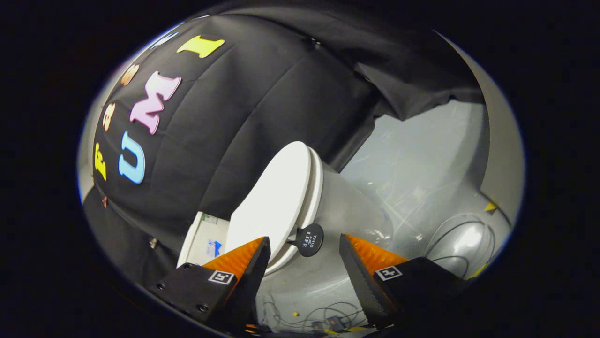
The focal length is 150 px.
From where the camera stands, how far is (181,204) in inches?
26.76

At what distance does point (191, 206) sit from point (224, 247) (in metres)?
0.541

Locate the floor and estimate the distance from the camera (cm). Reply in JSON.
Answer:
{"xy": [422, 155], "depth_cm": 44.8}

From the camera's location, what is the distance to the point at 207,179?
678 mm

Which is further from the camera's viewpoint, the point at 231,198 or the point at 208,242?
the point at 231,198

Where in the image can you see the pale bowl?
(349, 211)

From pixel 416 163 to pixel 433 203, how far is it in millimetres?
196

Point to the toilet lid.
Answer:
[274, 202]

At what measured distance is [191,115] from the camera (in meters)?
0.524

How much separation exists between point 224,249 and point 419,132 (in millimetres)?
872

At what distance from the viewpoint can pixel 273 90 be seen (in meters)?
0.590

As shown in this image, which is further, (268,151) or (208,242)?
(268,151)

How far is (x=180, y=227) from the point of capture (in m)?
0.732

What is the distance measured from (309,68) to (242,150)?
566mm

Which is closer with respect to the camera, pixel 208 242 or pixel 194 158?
pixel 208 242

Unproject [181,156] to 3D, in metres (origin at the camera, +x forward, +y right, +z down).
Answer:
(0.586, -0.618, -0.108)

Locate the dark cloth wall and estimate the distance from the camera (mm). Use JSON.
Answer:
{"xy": [234, 103], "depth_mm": 568}

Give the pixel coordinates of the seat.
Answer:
(313,202)

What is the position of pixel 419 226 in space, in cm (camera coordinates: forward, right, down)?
(33.5, 34.3, 17.2)

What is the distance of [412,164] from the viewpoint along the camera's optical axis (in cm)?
47.3

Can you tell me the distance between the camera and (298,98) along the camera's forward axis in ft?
2.084

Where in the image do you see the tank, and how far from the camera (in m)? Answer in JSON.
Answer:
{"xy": [201, 239], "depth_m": 0.343}

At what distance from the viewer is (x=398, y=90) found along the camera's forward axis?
0.565m
